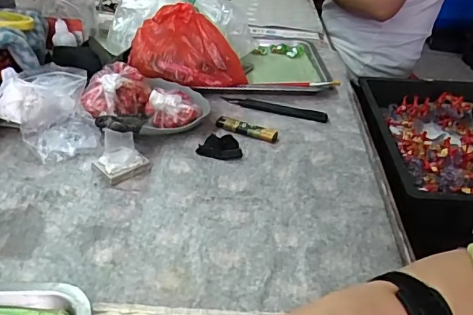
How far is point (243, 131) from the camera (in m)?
0.570
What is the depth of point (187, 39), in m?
0.601
